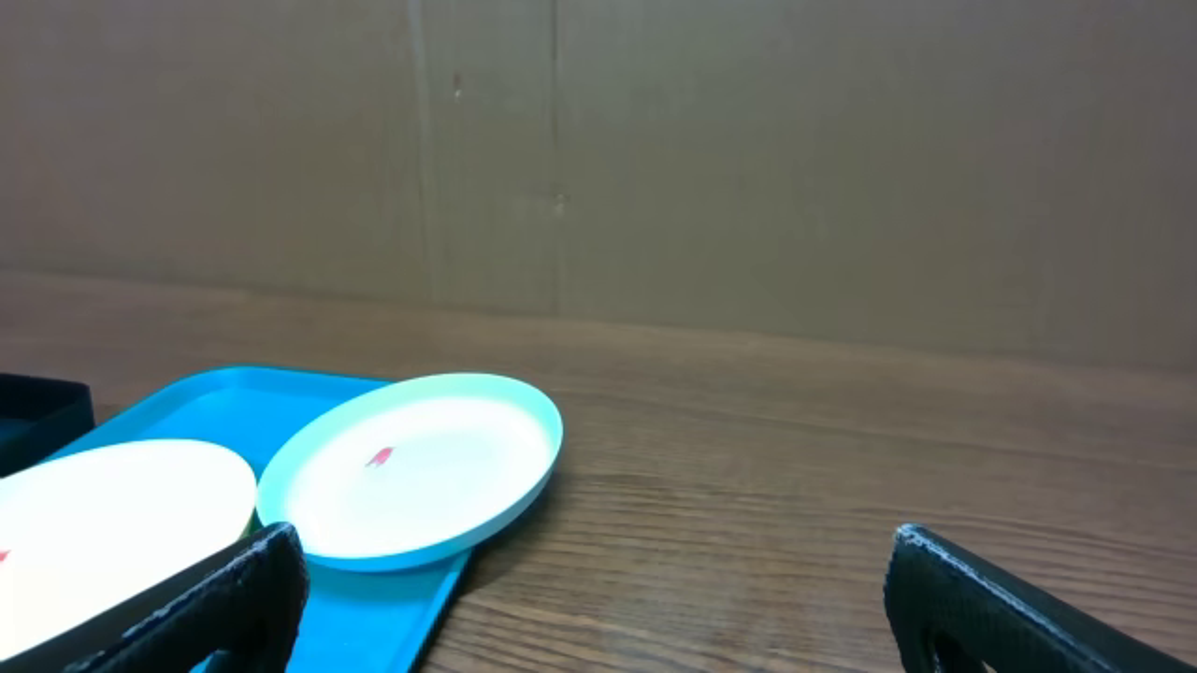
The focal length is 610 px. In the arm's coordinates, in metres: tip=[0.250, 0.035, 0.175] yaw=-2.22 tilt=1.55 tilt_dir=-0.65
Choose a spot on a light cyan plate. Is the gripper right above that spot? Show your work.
Light cyan plate: at (414, 470)
Going straight down, the gripper lands: below the image
Offset right in the image ≈ -0.116 m
Offset up in the image ≈ 0.249 m
Image right, in the arm's axes = (cos(yaw), sin(yaw)) = (cos(-2.22), sin(-2.22)) = (-0.605, -0.797)
Image up, in the arm's axes = (-sin(yaw), cos(yaw)) = (0.797, -0.605)
Move = offset right * image right + offset up * image up = -0.116 * (-0.605, -0.797) + 0.249 * (0.797, -0.605) = (0.269, -0.058) m
Target = tip + move = (0.250, 0.035) + (0.269, -0.058) = (0.519, -0.023) m
Length of the move = sqrt(0.269^2 + (-0.058)^2) = 0.275 m
Lined up (within 0.02 m)? 0.275 >= 0.02, so no
